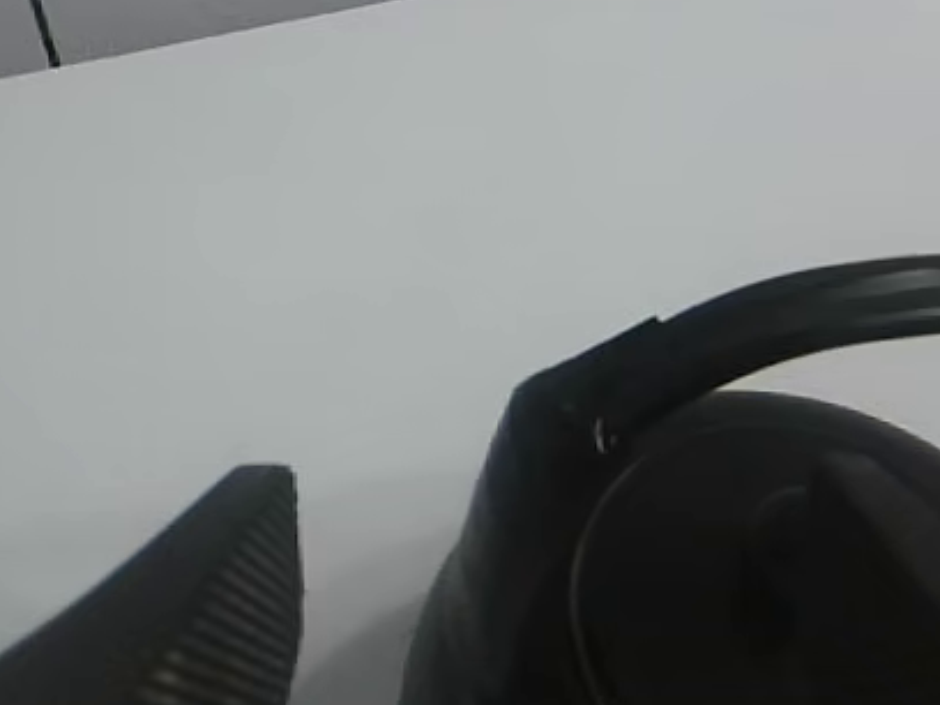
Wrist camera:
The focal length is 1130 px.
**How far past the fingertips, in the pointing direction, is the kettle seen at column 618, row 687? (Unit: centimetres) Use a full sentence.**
Looking down the gripper's axis, the fingertips are behind the kettle seen at column 618, row 687 by 4.5cm.

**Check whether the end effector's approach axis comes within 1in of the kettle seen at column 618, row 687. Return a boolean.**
False

